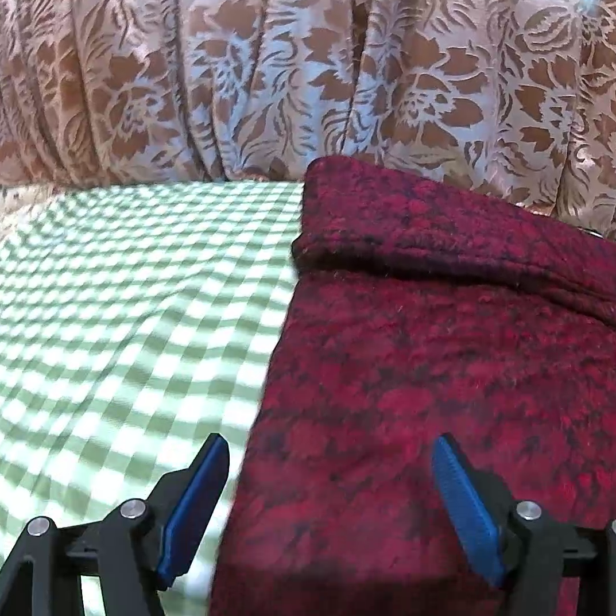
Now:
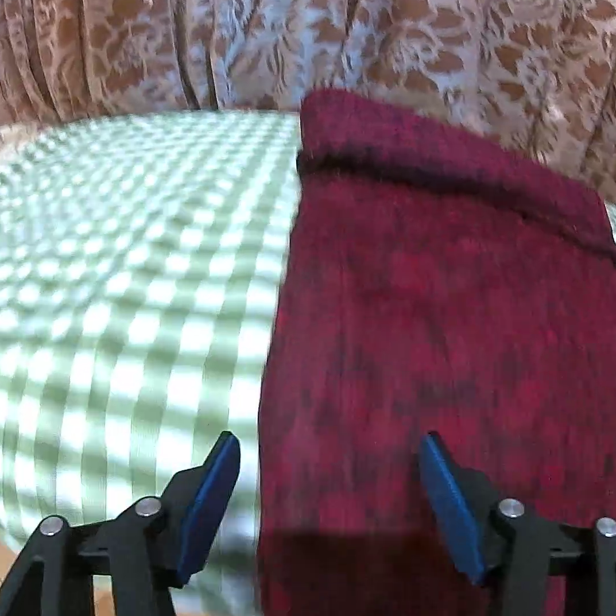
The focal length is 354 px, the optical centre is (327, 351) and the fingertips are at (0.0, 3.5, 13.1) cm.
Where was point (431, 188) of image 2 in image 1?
[443, 278]
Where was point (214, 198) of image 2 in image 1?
[211, 286]
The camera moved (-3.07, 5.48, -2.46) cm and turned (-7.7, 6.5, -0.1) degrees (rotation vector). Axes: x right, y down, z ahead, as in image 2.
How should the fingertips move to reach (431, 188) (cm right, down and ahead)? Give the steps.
Same point in image 1: (443, 278)
Lens distortion: too large to triangulate
Depth: about 28.2 cm
Right of the camera: about 9.2 cm
Down from the camera: about -14.6 cm
Offset = (right, down, depth) - fingertips = (9.2, -14.6, 28.2) - (0.0, 3.5, 13.1) = (9.2, -18.1, 15.1) cm
Would the fingertips close on that exact spot? no
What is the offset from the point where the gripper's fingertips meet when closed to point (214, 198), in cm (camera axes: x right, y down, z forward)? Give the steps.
Same point in image 1: (211, 286)
Lens distortion: too large to triangulate
Depth: about 25.0 cm
Right of the camera: about -8.9 cm
Down from the camera: about -12.1 cm
Offset = (right, down, depth) - fingertips = (-8.9, -12.1, 25.0) - (0.0, 3.5, 13.1) = (-8.9, -15.6, 11.9) cm
Would the fingertips close on that exact spot? no
